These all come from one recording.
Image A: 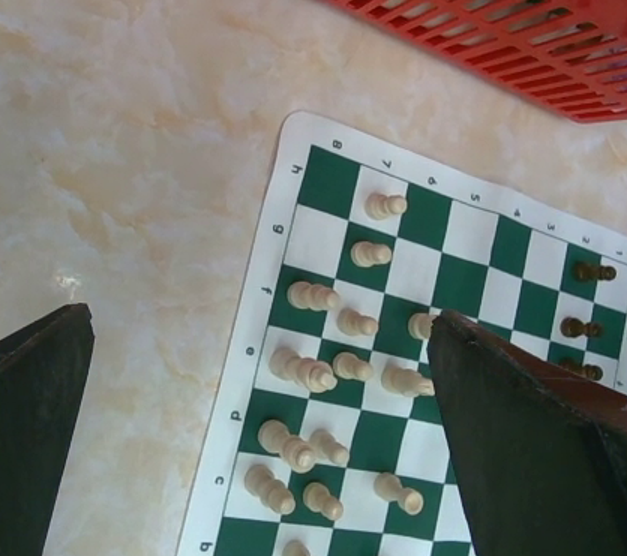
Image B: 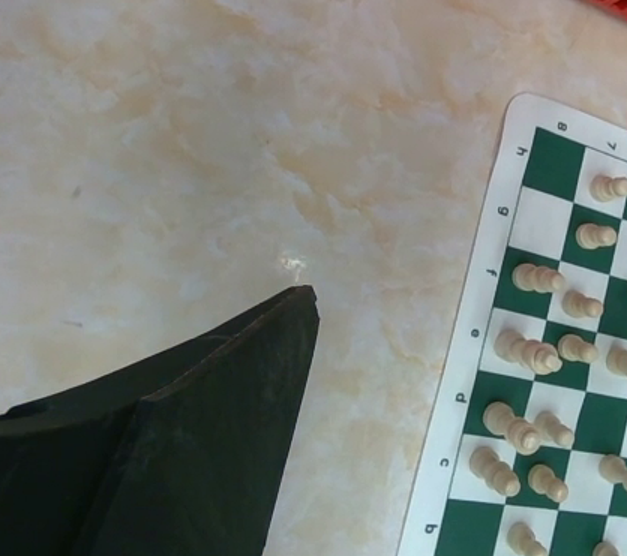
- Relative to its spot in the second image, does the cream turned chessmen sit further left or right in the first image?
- left
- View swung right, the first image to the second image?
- no
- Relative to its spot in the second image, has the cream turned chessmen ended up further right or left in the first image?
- left
